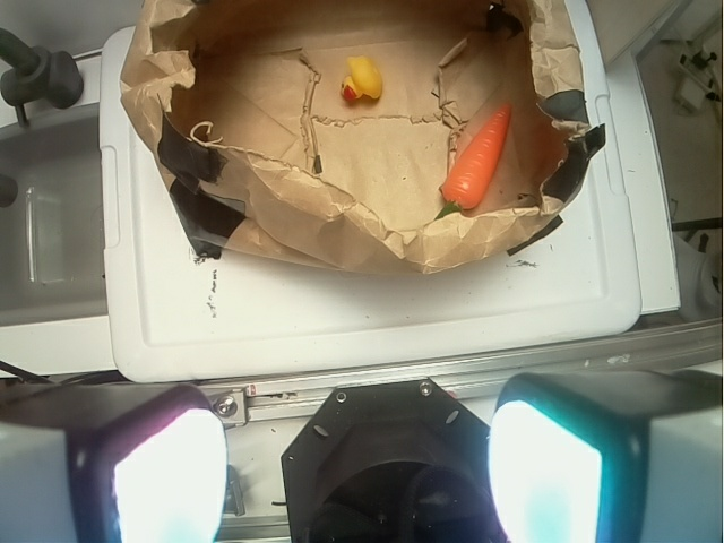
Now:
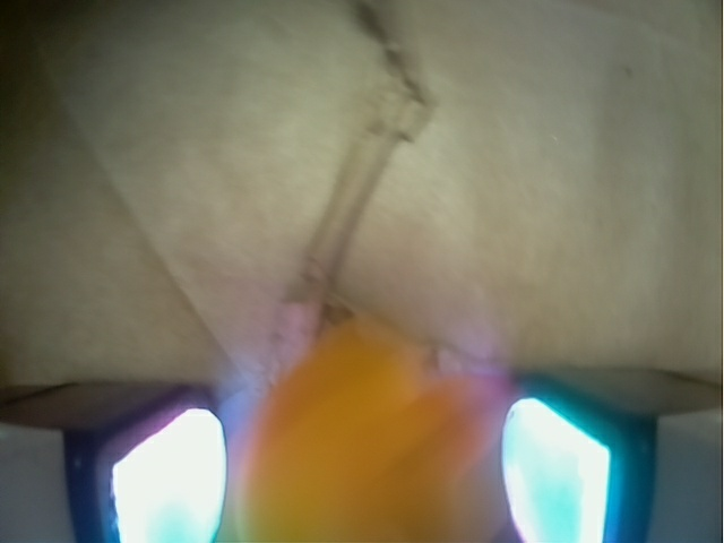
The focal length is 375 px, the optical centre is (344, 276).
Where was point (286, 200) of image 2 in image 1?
[298, 83]
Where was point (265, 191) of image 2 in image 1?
[293, 82]
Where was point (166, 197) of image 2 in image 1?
[270, 89]
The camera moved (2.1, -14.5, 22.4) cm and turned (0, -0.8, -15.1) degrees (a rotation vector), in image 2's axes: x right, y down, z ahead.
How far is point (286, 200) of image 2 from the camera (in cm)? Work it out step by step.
Match in image 1: (298, 83)
Lens distortion: small
Corrected for the turn = (298, 83) rotated by (0, 0.8, 15.1) degrees = (355, 78)
Parallax in y = 78 − 200 = -122 px
Pixels from centre = 78 − 276 = -198 px
Depth = (focal length × move down − pixels from centre × move ahead) ÷ parallax = (375 × (-14.5) − (-198) × 22.4) ÷ (-122) = (-5437.5 − (-4435.2)) ÷ (-122) = -1002.3 ÷ (-122) = 8.2 cm
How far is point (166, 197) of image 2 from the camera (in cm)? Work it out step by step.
Match in image 1: (270, 89)
Lens distortion: small
Corrected for the turn = (270, 89) rotated by (0, 0.8, 15.1) degrees = (326, 77)
Parallax in x = 326 − 166 = 160 px
Pixels from centre = 326 − 344 = -18 px
Depth = (focal length × move right − pixels from centre × move ahead) ÷ parallax = (375 × 2.1 − (-18) × 22.4) ÷ 160 = (787.5 − (-403.2)) ÷ 160 = 1190.7 ÷ 160 = 7.4 cm
